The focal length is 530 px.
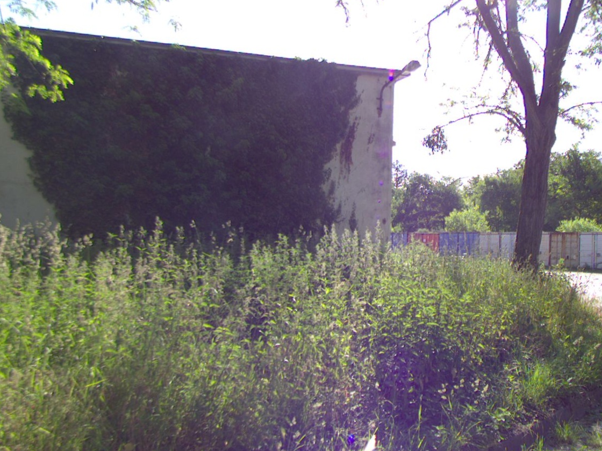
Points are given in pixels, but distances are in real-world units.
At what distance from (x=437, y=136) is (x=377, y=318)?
7276 mm

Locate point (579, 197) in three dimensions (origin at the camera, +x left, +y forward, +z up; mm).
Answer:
(-29626, 53795, 2944)

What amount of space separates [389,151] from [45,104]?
7667 mm

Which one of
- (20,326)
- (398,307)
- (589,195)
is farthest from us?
(589,195)

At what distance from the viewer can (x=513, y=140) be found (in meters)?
11.3

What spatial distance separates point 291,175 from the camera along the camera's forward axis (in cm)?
1251

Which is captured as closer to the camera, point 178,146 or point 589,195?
point 178,146

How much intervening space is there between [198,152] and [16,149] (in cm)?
317

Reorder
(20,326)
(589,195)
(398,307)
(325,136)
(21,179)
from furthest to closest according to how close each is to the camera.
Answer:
(589,195) → (325,136) → (21,179) → (398,307) → (20,326)

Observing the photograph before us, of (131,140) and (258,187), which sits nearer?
(131,140)

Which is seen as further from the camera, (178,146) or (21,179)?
(178,146)

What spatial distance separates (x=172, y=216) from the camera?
37.4 ft

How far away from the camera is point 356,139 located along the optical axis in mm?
13359

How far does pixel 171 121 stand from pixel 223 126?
108 centimetres

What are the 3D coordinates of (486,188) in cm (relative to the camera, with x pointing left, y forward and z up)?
(-2459, 6856, 474)

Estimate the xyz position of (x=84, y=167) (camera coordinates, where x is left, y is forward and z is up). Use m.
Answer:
(4.03, 10.73, 1.03)

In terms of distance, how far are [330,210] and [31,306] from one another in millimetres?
9334

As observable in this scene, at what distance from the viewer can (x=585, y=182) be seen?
55751mm

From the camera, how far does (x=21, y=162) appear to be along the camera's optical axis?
34.2 feet

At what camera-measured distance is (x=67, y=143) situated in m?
10.6

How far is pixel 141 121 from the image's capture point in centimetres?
1104

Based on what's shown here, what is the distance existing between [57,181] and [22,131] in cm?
99

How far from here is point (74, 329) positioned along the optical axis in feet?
12.4
